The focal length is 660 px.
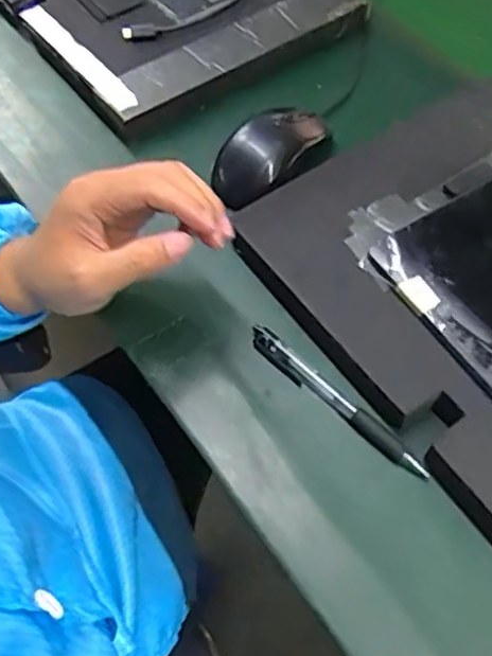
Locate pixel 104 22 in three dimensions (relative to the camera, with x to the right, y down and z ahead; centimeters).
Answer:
(-12.4, -26.7, 56.4)

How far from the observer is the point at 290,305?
0.445 meters

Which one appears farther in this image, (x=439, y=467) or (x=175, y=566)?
(x=175, y=566)

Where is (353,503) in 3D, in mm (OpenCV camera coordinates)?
(61, 100, 383)

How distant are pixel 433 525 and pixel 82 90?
42.9 cm

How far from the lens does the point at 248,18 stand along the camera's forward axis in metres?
0.566

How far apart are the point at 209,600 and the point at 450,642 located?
78.1cm

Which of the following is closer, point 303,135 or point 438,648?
point 438,648

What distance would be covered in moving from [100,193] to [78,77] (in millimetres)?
234

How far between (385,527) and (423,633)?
0.178ft

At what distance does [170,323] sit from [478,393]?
0.199 meters

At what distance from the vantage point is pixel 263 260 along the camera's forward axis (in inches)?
17.46

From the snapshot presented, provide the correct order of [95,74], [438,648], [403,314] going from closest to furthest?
1. [438,648]
2. [403,314]
3. [95,74]

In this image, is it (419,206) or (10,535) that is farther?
(419,206)

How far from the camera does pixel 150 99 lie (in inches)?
20.50

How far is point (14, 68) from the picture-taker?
0.584m

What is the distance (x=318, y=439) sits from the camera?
0.403m

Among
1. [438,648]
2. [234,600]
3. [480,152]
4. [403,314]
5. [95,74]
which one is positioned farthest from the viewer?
[234,600]

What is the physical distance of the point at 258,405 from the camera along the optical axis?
16.36 inches

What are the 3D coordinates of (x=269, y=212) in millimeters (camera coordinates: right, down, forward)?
(17, -81, 461)

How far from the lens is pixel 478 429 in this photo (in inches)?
14.98

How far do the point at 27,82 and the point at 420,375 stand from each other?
425mm

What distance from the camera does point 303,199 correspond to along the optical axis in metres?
0.466
